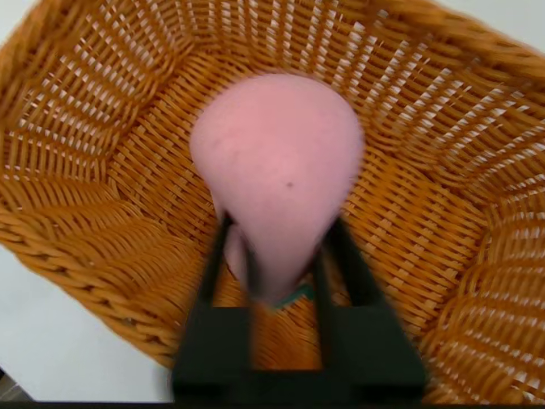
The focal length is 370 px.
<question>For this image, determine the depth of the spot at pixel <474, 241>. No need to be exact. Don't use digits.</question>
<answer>Three hundred eleven millimetres</answer>
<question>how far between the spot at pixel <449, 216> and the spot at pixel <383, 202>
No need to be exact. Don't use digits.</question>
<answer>Fifty-five millimetres</answer>
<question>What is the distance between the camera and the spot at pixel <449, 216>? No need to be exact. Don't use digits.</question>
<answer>Three hundred fifteen millimetres</answer>
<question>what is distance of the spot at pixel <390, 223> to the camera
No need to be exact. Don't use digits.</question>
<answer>Three hundred nine millimetres</answer>
